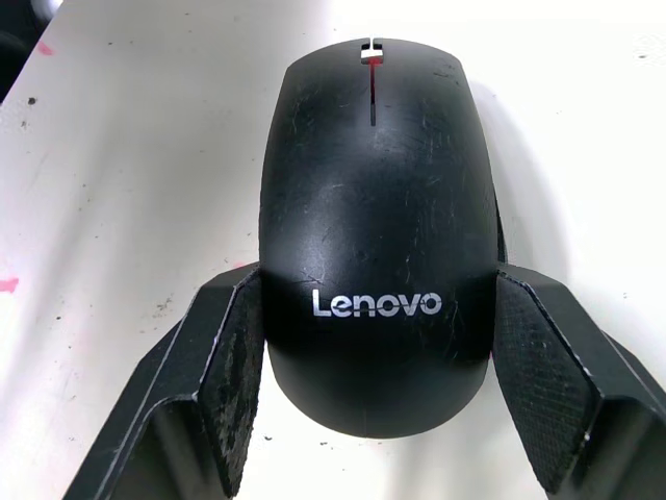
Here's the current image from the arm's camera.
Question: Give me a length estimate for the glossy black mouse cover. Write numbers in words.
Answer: Ten centimetres.

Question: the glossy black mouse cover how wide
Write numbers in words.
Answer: Five centimetres.

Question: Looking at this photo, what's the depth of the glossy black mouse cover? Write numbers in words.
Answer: Eight centimetres.

